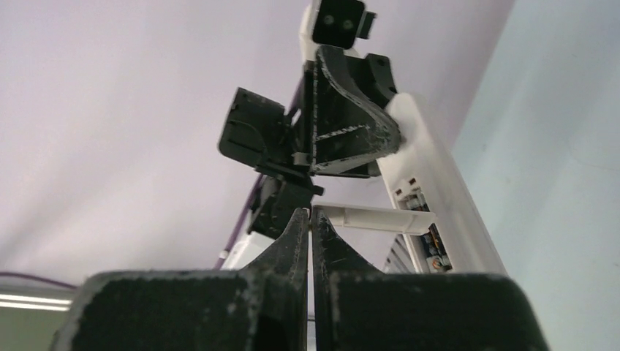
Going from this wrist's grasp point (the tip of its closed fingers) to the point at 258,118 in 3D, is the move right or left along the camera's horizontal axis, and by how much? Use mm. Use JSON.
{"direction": "left", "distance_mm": 53}

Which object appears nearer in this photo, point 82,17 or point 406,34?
point 82,17

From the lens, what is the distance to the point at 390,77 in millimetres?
256

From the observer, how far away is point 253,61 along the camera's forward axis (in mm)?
616

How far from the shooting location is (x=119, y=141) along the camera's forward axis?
622mm

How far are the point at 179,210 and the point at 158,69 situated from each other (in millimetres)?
293

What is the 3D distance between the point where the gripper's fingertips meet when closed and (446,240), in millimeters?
71

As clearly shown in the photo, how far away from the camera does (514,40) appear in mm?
575

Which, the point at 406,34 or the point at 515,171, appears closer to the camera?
the point at 515,171

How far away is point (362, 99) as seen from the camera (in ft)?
0.684

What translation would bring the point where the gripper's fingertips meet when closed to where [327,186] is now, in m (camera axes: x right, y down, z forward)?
(0.034, 0.006, 0.583)

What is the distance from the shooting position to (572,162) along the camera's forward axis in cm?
42.8

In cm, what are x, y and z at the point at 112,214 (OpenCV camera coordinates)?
(-42.9, 8.1, 66.8)

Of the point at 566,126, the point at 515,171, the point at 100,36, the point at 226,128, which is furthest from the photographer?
the point at 100,36

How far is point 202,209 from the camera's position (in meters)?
0.697

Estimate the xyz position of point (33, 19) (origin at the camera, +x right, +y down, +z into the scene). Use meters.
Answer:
(-0.477, -0.269, 0.534)

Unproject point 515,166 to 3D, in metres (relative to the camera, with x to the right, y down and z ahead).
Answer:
(0.334, -0.017, 0.513)

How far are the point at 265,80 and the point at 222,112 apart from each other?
0.108m

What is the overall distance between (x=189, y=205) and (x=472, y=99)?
2.113 feet

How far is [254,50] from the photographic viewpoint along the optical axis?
61.0 cm

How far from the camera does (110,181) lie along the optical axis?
2.117 feet

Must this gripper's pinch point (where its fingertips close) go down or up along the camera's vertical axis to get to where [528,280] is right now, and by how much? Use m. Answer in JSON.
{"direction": "down", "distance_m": 0.133}

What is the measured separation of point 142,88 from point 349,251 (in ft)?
2.089

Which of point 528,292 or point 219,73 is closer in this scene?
point 528,292

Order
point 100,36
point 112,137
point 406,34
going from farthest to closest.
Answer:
point 406,34
point 112,137
point 100,36

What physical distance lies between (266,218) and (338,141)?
158 mm

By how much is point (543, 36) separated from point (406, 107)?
50.6cm
